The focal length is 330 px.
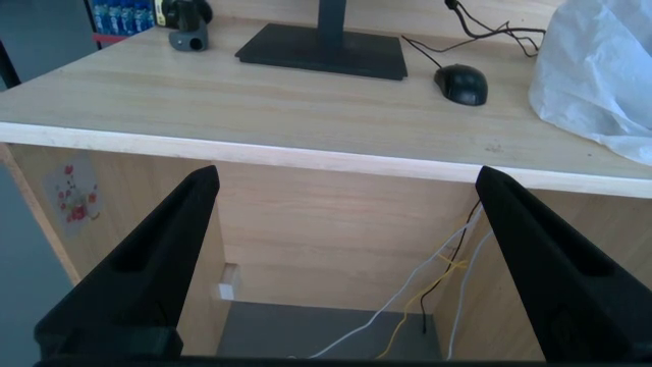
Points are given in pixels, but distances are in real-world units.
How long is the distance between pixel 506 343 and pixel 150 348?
2.836 feet

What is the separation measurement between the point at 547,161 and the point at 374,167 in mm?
154

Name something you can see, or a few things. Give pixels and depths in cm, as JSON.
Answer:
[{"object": "mouse", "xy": [463, 84], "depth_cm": 36.9}, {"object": "monitor stand", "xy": [326, 51], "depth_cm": 45.8}]

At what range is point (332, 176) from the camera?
82.1 cm

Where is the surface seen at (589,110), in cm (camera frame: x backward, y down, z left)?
(-31.5, -7.6, -25.3)

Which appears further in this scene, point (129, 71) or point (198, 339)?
point (198, 339)

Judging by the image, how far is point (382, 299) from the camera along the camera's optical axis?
3.653 ft

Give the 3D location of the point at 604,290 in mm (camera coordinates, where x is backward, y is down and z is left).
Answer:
(-75, 23, -64)

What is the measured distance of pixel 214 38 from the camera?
1.610ft

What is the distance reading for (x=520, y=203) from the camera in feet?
0.355

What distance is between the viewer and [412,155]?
274mm

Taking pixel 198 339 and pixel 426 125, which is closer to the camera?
pixel 426 125

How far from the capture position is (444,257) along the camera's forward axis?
954 mm

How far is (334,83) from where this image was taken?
39.2 centimetres

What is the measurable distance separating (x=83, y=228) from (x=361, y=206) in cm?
61.1

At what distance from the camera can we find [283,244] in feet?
3.183

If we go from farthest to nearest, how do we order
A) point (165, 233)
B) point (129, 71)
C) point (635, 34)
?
point (129, 71) → point (635, 34) → point (165, 233)

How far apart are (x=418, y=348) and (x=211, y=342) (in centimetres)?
63.5
